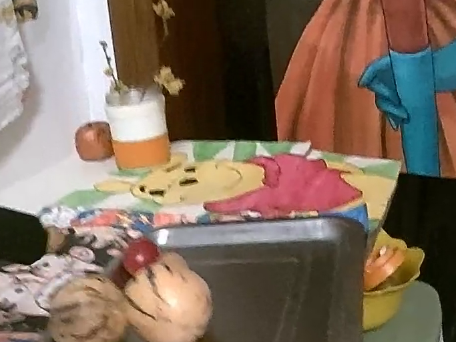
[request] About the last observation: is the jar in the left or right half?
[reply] left
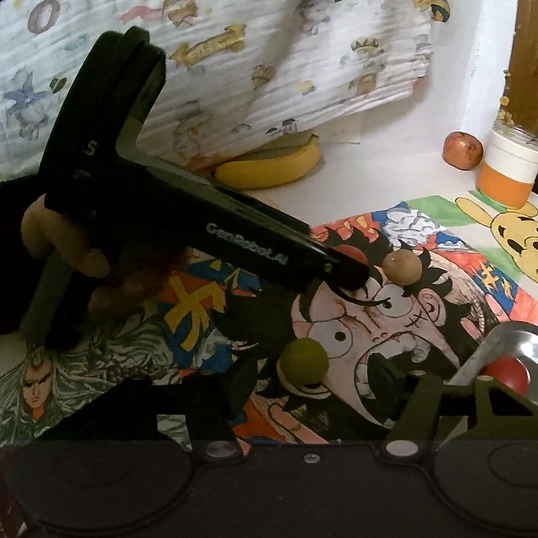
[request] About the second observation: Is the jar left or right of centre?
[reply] right
